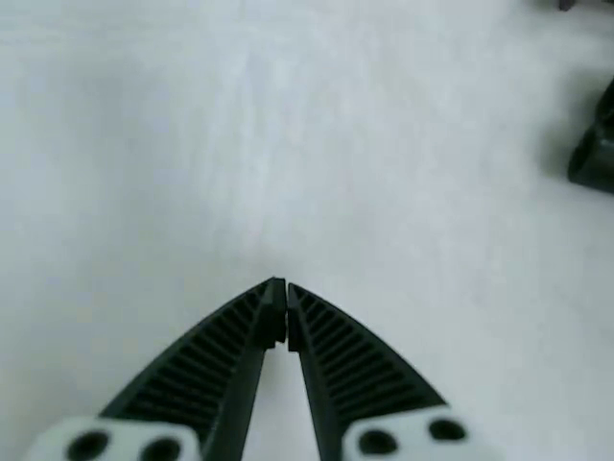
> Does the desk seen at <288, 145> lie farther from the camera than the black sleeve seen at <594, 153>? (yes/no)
yes
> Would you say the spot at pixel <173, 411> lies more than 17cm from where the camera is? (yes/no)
no
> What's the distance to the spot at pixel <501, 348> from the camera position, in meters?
0.130m
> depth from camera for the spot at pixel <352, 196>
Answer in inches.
5.6in
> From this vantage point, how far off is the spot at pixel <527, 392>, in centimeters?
12.8cm
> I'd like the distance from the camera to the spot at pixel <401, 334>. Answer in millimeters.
136mm
